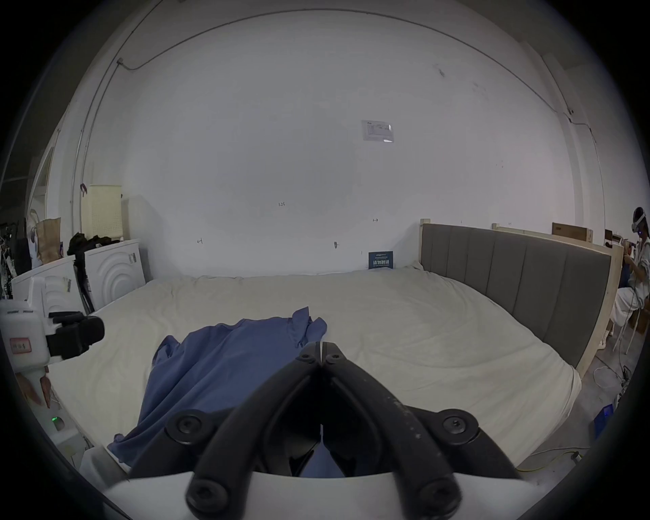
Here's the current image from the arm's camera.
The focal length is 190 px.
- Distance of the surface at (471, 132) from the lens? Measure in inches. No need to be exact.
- Around 43 inches.
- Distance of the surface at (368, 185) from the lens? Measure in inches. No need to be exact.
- Around 46 inches.
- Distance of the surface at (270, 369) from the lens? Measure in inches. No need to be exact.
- Around 16 inches.
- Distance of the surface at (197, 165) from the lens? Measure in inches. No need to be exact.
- Around 43 inches.
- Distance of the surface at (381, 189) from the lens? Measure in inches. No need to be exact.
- Around 47 inches.
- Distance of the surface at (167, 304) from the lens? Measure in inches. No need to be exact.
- Around 28 inches.
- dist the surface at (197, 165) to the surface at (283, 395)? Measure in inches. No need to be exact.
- I get 61 inches.
